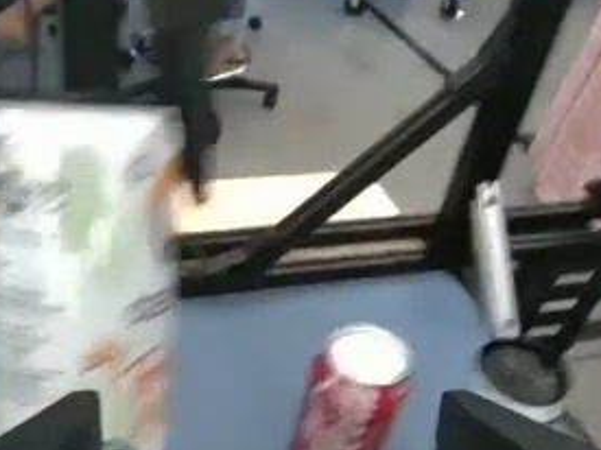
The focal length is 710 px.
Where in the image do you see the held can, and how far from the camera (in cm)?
(79, 339), 19.0 cm

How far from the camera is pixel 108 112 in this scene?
187 millimetres

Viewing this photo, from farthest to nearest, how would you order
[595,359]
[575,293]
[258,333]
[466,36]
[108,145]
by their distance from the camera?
[466,36] → [595,359] → [575,293] → [258,333] → [108,145]

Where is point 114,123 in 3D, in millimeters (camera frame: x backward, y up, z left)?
(-186, 27, 49)

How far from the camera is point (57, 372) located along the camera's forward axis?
192 mm

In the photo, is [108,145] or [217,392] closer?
[108,145]

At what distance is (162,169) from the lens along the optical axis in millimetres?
194

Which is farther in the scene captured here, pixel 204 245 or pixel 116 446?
pixel 204 245

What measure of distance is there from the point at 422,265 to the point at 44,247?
23.48 inches

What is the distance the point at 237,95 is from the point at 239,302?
2.082 metres

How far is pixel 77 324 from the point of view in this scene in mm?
189

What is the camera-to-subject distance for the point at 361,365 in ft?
1.470

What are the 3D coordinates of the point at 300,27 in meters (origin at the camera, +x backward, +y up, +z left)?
(-3.331, 0.887, 0.018)

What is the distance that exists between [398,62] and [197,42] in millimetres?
3090

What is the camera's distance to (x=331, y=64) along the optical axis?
304.4 centimetres

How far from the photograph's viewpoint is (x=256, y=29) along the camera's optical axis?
3.212m

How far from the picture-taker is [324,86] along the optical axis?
2.853 metres

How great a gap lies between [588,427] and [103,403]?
1778 mm
